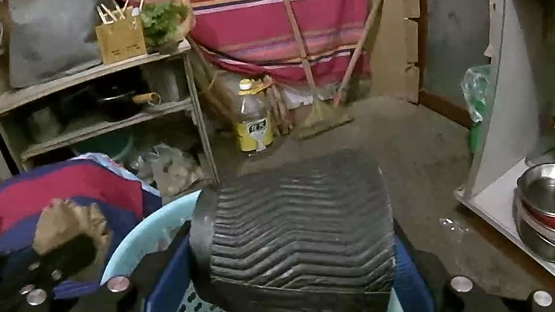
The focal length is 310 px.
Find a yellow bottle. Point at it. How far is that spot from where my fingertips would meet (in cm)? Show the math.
Where the fingertips would meet: at (290, 226), depth ≈ 12.9 cm
Yellow bottle: at (255, 134), depth ≈ 125.7 cm
Ahead = object depth - fingertip depth = 125.7 - 12.9 = 112.8 cm
Right of the fingertips ≈ -13.3 cm
Down from the fingertips ≈ -6.5 cm
Total distance = √(ahead² + right² + down²) = √(112.8² + (-13.3)² + (-6.5)²) = 113.8 cm
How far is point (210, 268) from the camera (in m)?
0.095
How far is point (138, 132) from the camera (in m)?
1.134
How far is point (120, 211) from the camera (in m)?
0.356
